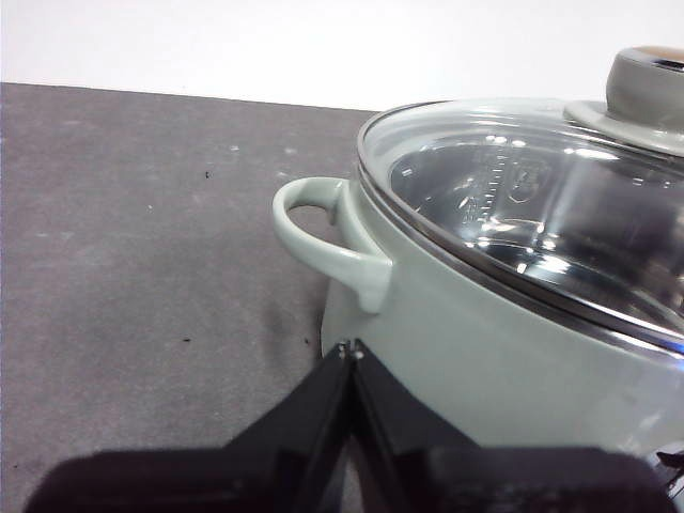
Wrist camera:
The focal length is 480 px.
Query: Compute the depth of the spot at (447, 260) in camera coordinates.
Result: 15.7 cm
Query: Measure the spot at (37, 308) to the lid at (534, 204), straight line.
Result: 33.4 cm
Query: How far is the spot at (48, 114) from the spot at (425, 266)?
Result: 58.7 cm
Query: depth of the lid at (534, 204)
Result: 34.2 cm
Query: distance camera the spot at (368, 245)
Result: 18.2 cm
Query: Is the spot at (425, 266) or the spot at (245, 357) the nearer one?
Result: The spot at (425, 266)
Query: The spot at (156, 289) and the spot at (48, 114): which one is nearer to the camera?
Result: The spot at (156, 289)
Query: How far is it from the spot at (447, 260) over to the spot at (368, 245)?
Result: 3.5 cm
